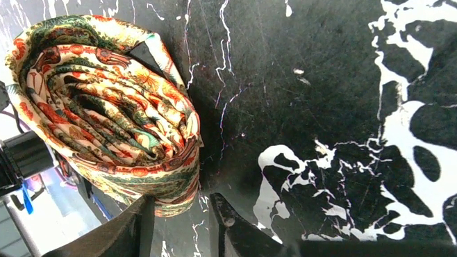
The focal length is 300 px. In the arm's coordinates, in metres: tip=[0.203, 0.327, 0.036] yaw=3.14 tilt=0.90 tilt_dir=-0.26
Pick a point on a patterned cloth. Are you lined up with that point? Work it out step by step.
Patterned cloth: at (110, 114)
Going straight down, the gripper lands at: (179, 198)
Offset right in the image ≈ -0.039 m
Offset up in the image ≈ 0.035 m
Image right, in the arm's axes = (cos(yaw), sin(yaw)) = (cos(3.14), sin(3.14)) = (-1.000, 0.002)
Image up, in the arm's axes = (-sin(yaw), cos(yaw)) = (-0.002, -1.000)
Move = offset right × image right + offset up × image up = -0.039 × (-1.000, 0.002) + 0.035 × (-0.002, -1.000) = (0.039, -0.035) m
Goal = tip + move = (0.203, 0.327) + (0.039, -0.035) = (0.242, 0.292) m
Length of the move = √(0.039² + (-0.035)²) = 0.052 m
Lined up (within 0.02 m)? 0.052 ≥ 0.02, so no
